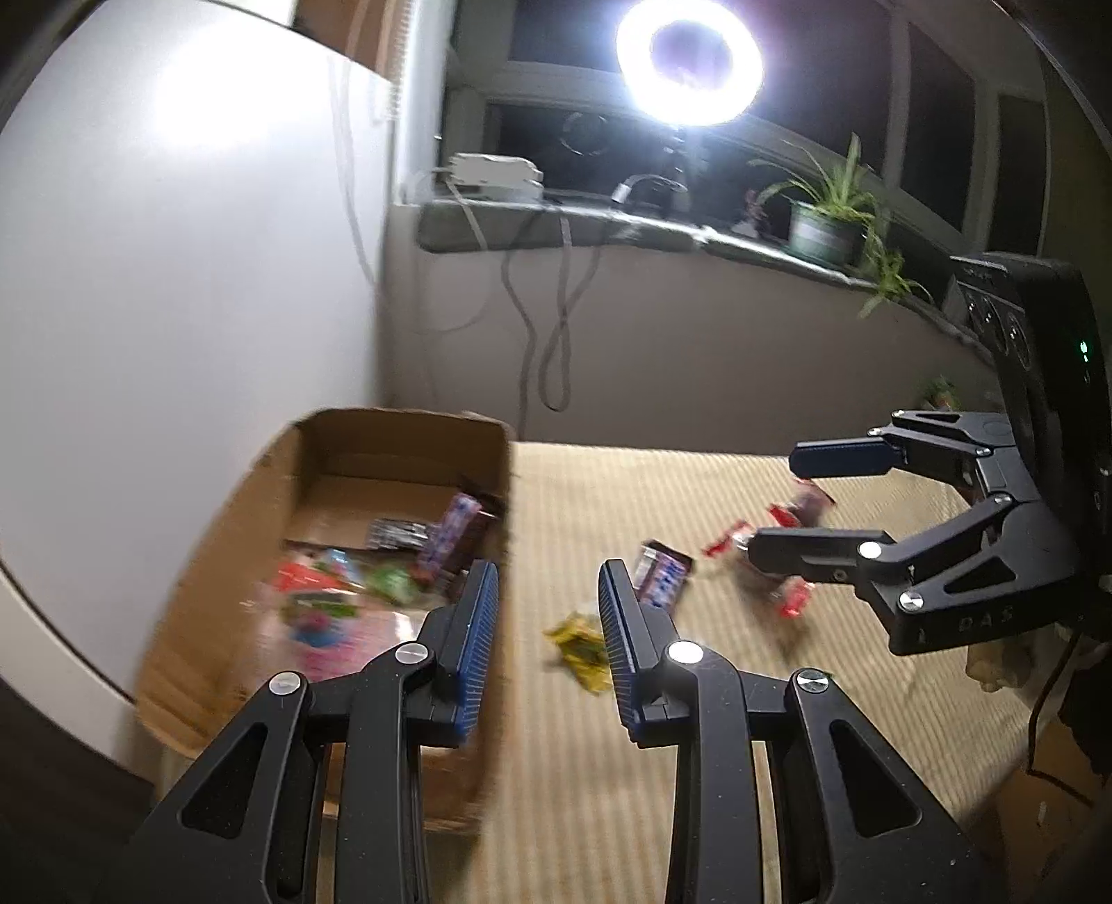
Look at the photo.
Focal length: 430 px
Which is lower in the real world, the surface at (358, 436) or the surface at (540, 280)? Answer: the surface at (358, 436)
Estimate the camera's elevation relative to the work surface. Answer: 8.9 inches
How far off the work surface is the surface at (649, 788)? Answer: 0.0 inches
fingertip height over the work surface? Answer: 4.8 inches
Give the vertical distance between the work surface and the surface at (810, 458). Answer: 5.2 inches
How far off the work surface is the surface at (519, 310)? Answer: 1.2 inches
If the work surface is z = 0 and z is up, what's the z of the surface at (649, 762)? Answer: 0.0 inches
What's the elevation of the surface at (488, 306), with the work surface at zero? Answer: 1.3 inches
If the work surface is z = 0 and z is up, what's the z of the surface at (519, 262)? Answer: 4.2 inches
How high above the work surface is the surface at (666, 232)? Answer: 7.3 inches
